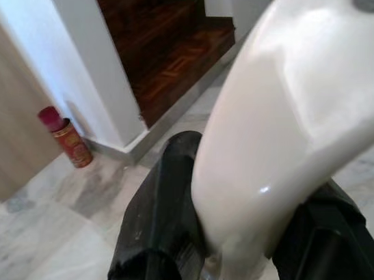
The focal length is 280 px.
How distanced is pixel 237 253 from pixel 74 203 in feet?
3.789

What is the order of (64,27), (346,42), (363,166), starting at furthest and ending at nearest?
(363,166) > (64,27) > (346,42)

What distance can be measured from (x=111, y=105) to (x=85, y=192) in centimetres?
39.4

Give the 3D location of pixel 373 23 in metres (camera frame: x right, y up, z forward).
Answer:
(0.037, 0.023, 0.055)

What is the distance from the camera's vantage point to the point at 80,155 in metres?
1.216

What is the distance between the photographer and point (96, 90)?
94.3 cm

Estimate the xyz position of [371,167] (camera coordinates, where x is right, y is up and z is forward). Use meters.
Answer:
(0.618, -0.093, 0.935)

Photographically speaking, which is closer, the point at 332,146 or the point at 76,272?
the point at 332,146

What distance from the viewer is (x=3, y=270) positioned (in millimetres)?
935

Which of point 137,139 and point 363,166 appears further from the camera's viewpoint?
point 137,139

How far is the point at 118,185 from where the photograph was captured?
3.687ft

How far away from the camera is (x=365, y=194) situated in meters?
0.872

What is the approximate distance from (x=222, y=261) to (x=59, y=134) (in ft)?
3.868

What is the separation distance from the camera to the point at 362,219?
0.066 metres

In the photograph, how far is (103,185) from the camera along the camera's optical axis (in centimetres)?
114.3

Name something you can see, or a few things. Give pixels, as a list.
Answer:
- dustpan handle [286,110]

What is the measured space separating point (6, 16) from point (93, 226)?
2.590 feet

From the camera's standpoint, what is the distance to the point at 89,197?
1.107 metres
